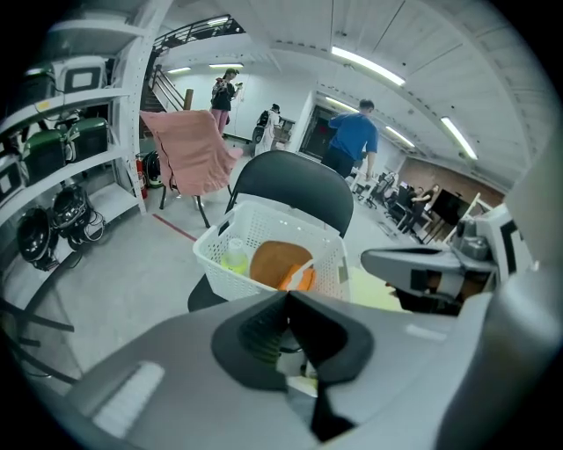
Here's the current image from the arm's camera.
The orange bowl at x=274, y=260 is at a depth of 46.8 centimeters.
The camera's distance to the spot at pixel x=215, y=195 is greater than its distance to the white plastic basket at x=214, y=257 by 117.7 centimeters.
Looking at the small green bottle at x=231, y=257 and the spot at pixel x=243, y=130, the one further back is the spot at pixel x=243, y=130.
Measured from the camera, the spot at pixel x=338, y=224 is 46.9 centimeters away.
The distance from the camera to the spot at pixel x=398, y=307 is 48.0 centimeters.
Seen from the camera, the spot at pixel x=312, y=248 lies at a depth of 45.9 centimeters.
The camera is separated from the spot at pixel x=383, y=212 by 364.0 centimeters.
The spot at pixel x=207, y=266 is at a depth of 24.0 centimeters.
